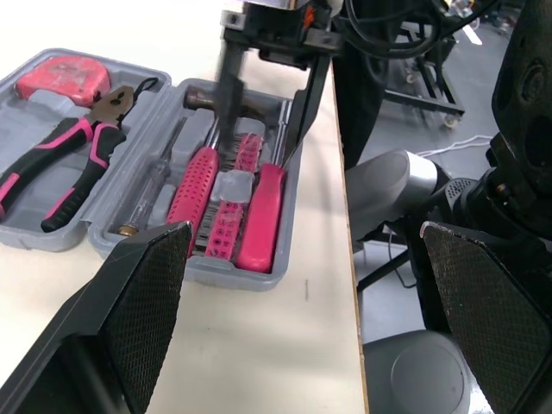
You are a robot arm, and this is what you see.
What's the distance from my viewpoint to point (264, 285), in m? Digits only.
0.194
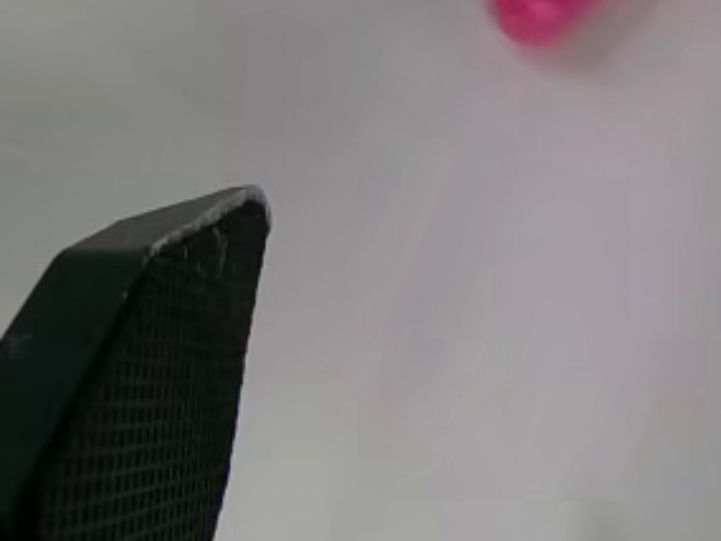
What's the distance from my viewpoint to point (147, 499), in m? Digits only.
0.075
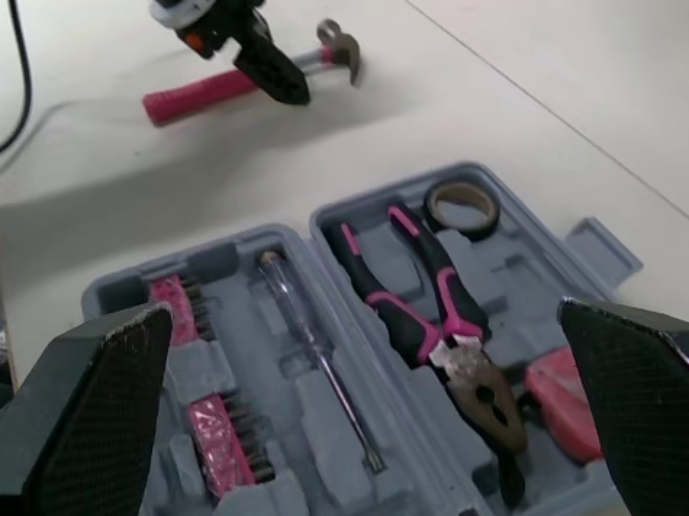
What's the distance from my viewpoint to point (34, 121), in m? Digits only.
0.420
